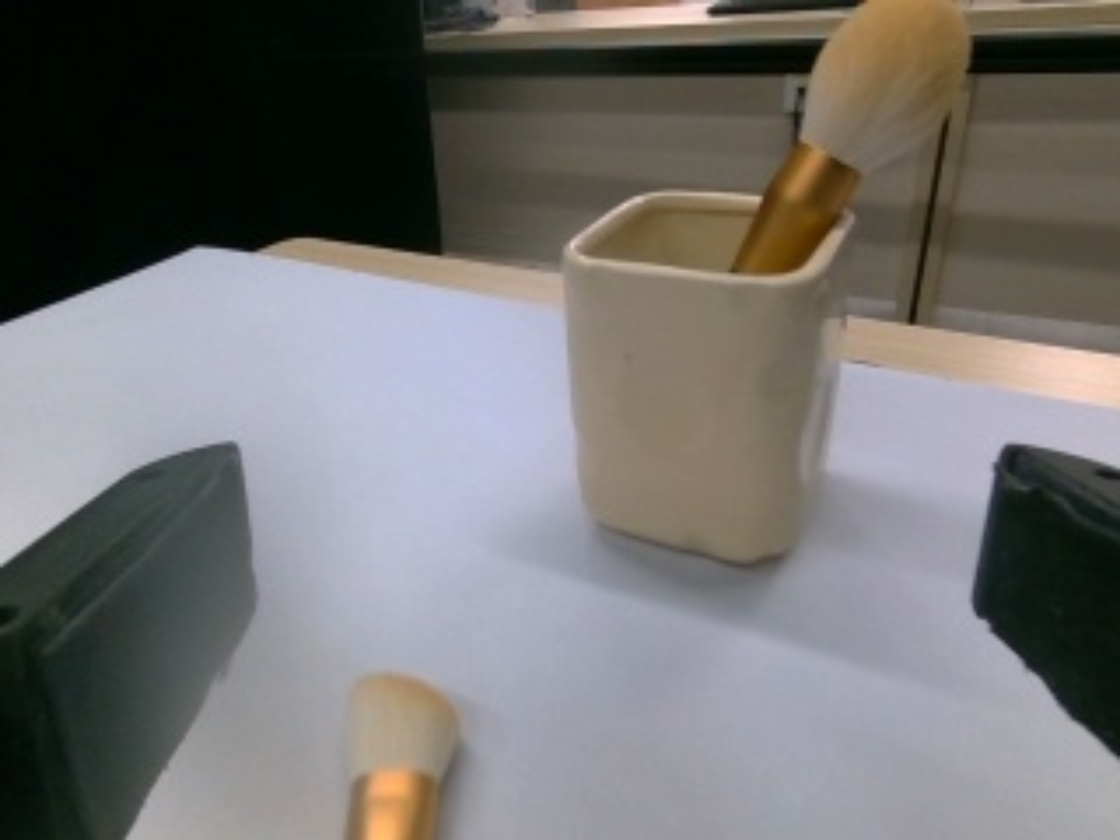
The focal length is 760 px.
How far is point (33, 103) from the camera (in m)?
0.94
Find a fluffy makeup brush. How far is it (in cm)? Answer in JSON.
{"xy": [404, 719], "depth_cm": 20.1}
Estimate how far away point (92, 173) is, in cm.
100.8
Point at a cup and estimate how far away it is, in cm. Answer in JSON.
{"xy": [701, 344], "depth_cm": 22.3}
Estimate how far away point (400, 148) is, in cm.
134.5
